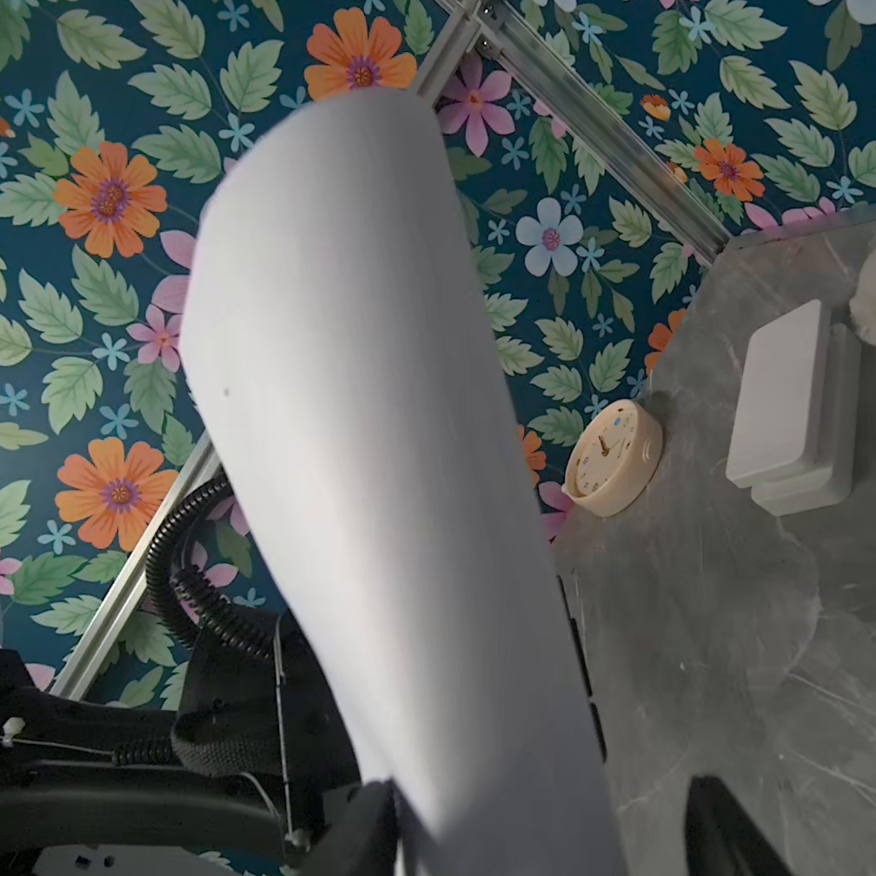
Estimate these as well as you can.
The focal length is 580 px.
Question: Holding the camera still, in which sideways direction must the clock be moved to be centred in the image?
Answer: left

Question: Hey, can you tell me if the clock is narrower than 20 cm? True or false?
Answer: true

